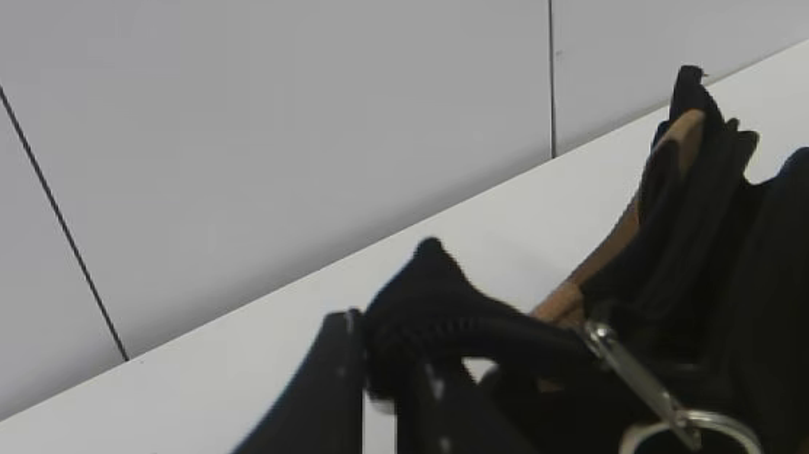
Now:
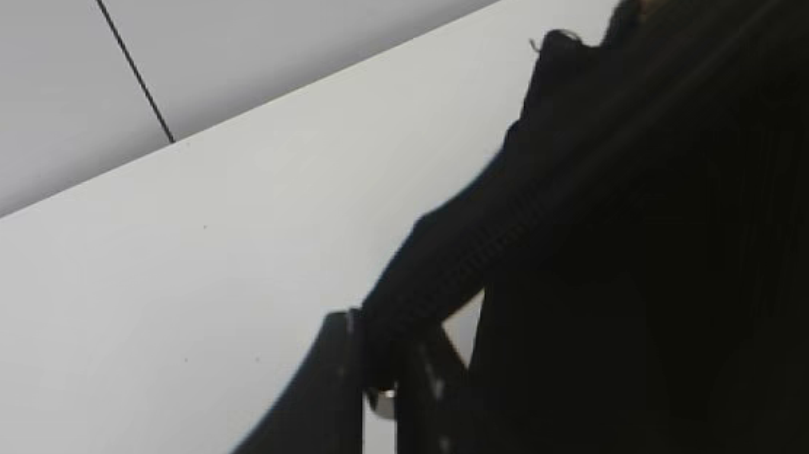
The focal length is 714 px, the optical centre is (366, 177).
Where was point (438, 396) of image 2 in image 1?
on the gripper
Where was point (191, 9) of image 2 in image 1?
[152, 228]
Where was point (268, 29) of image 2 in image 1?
[226, 243]
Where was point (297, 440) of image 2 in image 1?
on the gripper
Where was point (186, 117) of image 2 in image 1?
[142, 331]
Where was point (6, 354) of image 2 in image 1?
out of view
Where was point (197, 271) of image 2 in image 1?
out of view
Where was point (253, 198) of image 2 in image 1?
[206, 417]
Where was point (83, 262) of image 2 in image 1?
out of view
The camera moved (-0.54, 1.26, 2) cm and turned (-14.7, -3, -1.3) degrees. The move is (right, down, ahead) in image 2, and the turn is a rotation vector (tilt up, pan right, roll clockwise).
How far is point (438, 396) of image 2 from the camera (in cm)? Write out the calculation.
Match in image 1: it moves with the camera, so can't triangulate
Estimated depth ≈ 9.0 cm
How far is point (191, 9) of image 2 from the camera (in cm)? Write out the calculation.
Match in image 1: (152, 228)
Lens distortion: small
Corrected for the turn = (152, 228) rotated by (14.7, 3, 1.3) degrees = (190, 39)
Shift in y = 39 - 9 = 30 px
Pixels from centre = 39 - 177 = -138 px
Depth = (focal length * move down - pixels from centre * move ahead) / shift = (714 * 1.26 - (-138) * 2) / 30 = (899.64 - (-276)) / 30 = 1175.64 / 30 = 39.2 cm
